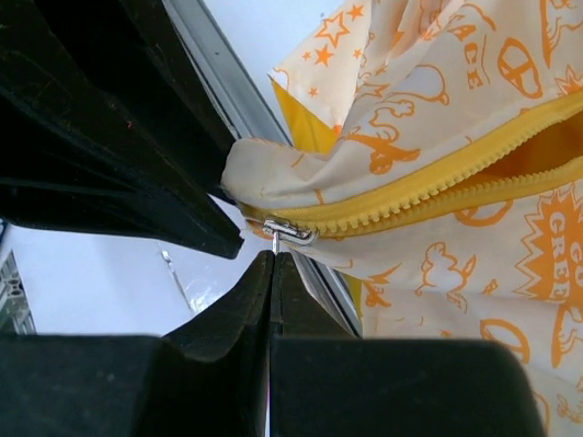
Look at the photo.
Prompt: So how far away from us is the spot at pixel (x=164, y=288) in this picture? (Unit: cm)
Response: Estimated at 47.0 cm.

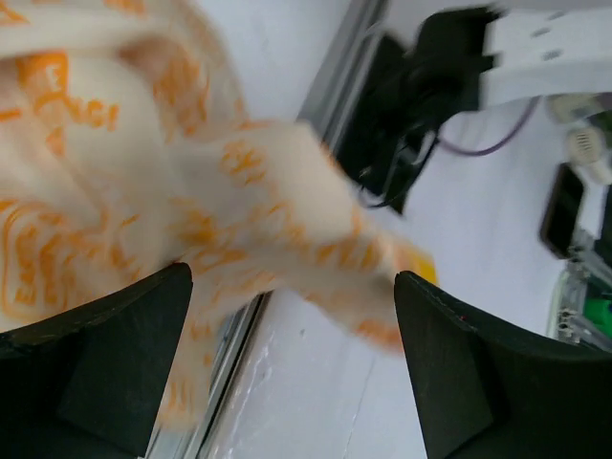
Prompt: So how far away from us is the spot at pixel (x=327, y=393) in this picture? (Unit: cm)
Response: Estimated at 38.6 cm.

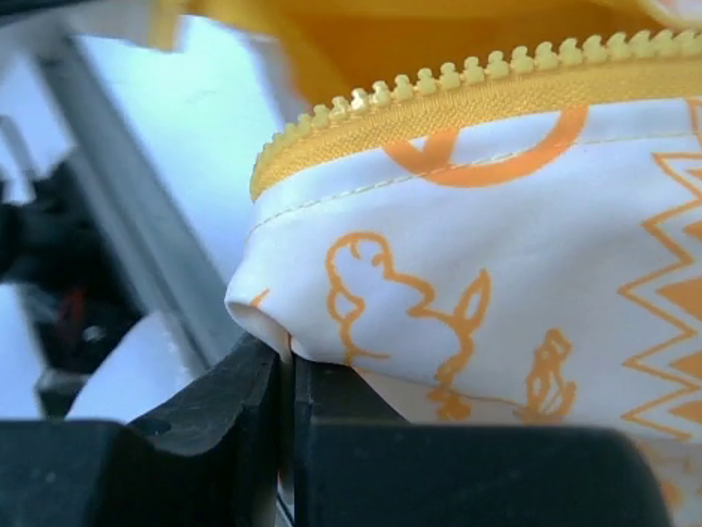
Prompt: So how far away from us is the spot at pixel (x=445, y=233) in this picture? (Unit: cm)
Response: Estimated at 9.2 cm.

